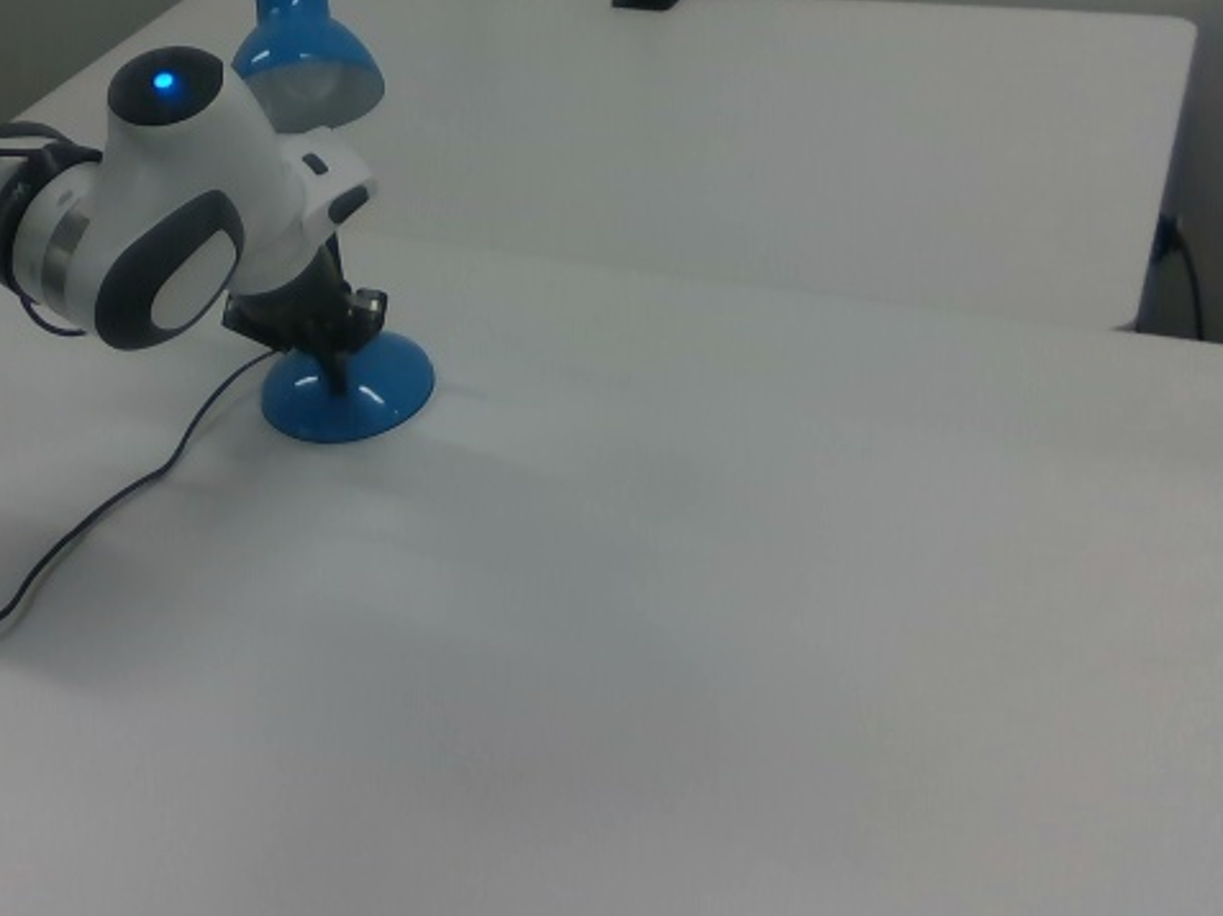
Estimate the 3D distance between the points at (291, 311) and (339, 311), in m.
0.050
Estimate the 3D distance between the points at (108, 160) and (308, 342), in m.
0.292
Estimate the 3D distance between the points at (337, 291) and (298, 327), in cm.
5.8
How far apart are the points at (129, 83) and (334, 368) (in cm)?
34.6
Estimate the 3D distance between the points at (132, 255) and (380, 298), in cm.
26.4
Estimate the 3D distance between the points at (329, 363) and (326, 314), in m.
0.079
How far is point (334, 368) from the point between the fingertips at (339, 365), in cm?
2.1
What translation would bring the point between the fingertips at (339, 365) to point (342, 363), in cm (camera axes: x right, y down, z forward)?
0.3, -0.3, -2.1
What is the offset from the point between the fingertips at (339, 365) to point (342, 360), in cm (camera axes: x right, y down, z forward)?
0.3, -0.5, -2.5
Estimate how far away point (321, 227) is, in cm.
103.2
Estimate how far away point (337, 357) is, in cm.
118.9
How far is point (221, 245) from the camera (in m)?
0.938
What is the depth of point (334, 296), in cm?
109.9
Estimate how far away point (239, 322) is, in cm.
115.2
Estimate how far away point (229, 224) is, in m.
0.942
